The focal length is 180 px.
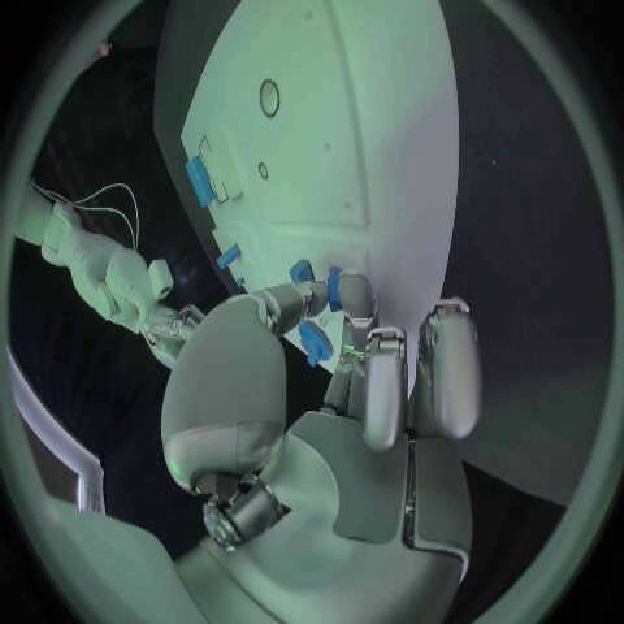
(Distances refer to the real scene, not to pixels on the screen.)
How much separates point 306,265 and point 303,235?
2.6 centimetres

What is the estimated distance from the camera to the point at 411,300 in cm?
12.9

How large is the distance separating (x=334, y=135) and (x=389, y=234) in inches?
2.51

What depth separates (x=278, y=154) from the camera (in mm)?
125

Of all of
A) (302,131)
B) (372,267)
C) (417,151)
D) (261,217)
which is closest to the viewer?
(417,151)

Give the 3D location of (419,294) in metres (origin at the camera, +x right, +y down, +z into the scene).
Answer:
(0.078, -0.011, 0.121)

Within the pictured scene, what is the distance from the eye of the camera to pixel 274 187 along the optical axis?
0.155 metres

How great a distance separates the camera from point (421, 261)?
105 millimetres

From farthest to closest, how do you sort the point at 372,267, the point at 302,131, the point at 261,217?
1. the point at 261,217
2. the point at 372,267
3. the point at 302,131

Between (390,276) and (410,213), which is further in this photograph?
(390,276)

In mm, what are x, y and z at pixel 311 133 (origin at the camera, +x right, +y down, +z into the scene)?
(-3, -97, 97)

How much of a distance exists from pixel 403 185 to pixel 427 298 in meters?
0.068

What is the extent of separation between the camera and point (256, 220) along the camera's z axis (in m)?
0.212

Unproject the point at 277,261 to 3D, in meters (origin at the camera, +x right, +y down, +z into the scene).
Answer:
(-0.052, -0.055, 0.237)

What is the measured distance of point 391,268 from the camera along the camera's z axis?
4.97 inches

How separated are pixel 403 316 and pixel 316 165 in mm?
120

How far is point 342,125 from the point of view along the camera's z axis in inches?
3.28

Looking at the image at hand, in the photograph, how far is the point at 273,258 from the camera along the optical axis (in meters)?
0.239

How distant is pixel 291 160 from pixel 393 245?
0.095m

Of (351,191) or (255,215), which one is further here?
(255,215)

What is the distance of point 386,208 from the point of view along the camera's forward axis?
0.333ft

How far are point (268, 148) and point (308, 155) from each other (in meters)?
0.047
